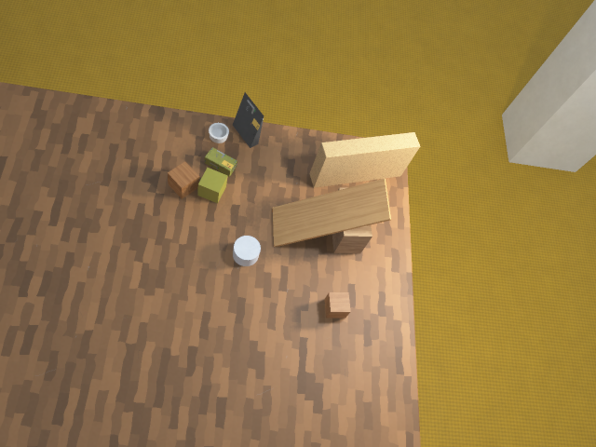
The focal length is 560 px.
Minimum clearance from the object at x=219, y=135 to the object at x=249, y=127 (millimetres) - 19 millimeters
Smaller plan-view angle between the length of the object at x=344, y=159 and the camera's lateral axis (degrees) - 14°
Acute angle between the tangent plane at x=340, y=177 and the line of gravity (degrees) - 0°
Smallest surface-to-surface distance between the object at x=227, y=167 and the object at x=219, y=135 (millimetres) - 22 millimeters
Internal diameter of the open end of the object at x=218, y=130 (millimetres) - 29 millimeters
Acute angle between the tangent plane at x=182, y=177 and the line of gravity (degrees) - 90°
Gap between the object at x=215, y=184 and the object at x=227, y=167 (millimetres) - 20 millimeters
